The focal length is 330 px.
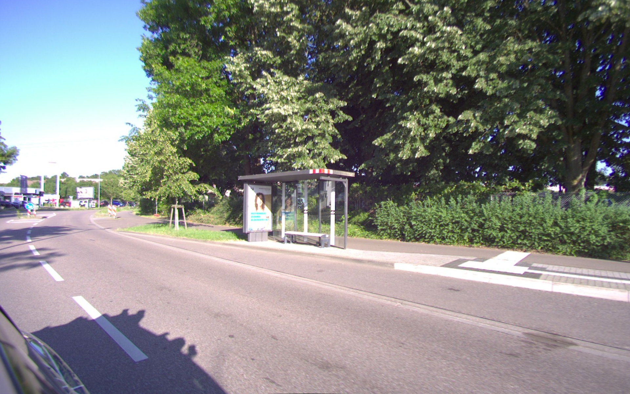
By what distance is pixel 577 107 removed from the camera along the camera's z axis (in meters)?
10.7

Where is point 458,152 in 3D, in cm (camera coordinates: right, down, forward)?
(626, -179, 1382)

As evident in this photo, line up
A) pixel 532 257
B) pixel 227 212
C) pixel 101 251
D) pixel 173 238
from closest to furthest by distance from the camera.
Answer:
pixel 532 257
pixel 101 251
pixel 173 238
pixel 227 212

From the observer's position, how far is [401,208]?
13148 mm

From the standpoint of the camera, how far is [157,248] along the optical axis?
12.2m

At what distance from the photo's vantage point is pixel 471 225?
1079 cm

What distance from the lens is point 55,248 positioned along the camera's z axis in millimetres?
11354

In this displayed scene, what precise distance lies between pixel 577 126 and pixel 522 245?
4.99m

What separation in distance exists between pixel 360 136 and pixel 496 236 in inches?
394

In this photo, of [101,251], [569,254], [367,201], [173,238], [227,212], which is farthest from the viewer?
[227,212]

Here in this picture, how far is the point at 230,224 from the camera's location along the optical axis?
2069 centimetres

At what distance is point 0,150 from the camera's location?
45998mm

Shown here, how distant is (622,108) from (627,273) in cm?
651

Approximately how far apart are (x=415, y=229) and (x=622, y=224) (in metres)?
5.57

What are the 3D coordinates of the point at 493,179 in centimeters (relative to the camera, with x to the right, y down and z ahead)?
(688, -58, 1228)

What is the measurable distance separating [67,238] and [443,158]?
1693 cm

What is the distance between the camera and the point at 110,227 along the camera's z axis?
2412 centimetres

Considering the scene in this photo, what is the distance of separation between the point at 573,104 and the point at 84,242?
19.5 m

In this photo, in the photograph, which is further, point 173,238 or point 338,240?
point 173,238

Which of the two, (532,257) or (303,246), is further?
(303,246)

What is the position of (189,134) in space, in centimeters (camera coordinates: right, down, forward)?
(-625, -308, 1702)

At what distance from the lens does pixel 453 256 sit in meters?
8.71

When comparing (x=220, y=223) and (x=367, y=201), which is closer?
(x=367, y=201)
